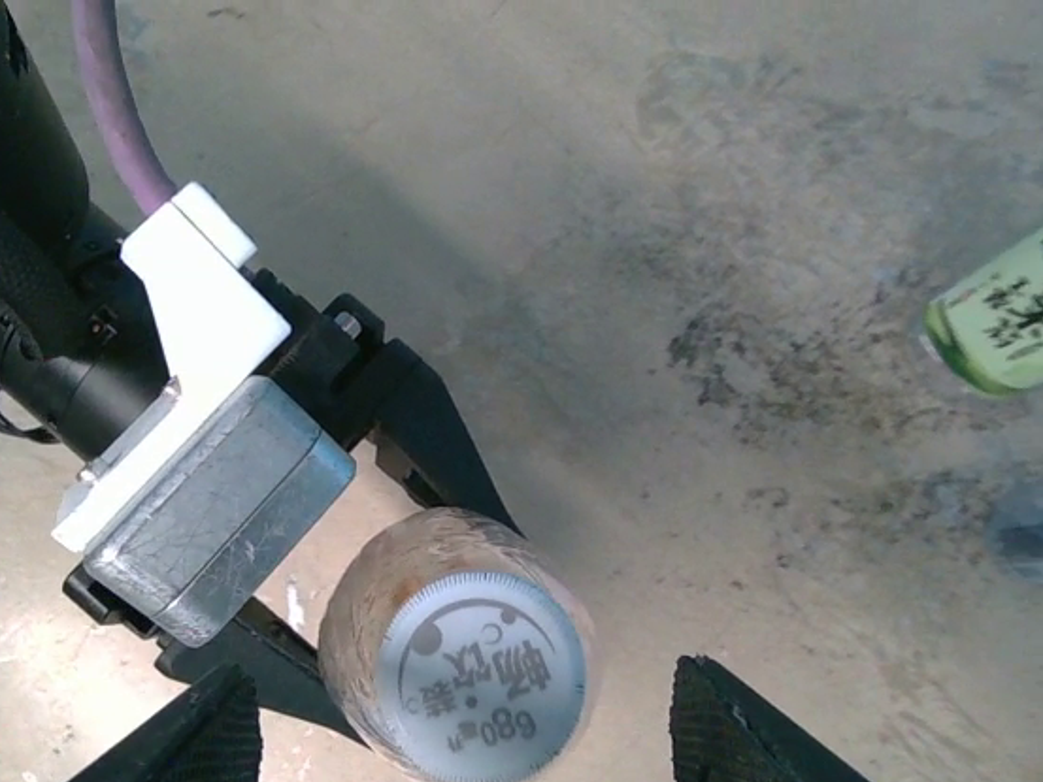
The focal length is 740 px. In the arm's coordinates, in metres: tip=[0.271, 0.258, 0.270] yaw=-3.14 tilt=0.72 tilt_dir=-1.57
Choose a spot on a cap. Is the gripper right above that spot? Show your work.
Cap: at (480, 673)
Where the gripper would land: (466, 694)
Error right in the image: about 0.002 m
Error up in the image: about 0.003 m
Image right, in the arm's axes = (cos(yaw), sin(yaw)) = (cos(-3.14), sin(-3.14)) = (-1.000, -0.002)
Image up, in the arm's axes = (-sin(yaw), cos(yaw)) = (0.002, -1.000)
Move = error right * image right + error up * image up = 0.002 * (-1.000, -0.002) + 0.003 * (0.002, -1.000) = (-0.002, -0.003) m
Goal = tip + move = (0.271, 0.258) + (-0.002, -0.003) = (0.269, 0.255) m
Length of the move = sqrt((-0.002)^2 + (-0.003)^2) = 0.004 m
Lined up (within 0.02 m)? 0.004 < 0.02, so yes
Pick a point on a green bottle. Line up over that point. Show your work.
Green bottle: at (998, 311)
Where the gripper would land: (466, 694)
Error right in the image: about 0.227 m
Error up in the image: about 0.138 m
Image right, in the arm's axes = (cos(yaw), sin(yaw)) = (cos(-3.14), sin(-3.14)) = (-1.000, -0.002)
Image up, in the arm's axes = (-sin(yaw), cos(yaw)) = (0.002, -1.000)
Move = error right * image right + error up * image up = 0.227 * (-1.000, -0.002) + 0.138 * (0.002, -1.000) = (-0.227, -0.138) m
Goal = tip + move = (0.271, 0.258) + (-0.227, -0.138) = (0.044, 0.120) m
Length of the move = sqrt((-0.227)^2 + (-0.138)^2) = 0.266 m
Lined up to begin with (within 0.02 m)? 0.266 >= 0.02, so no
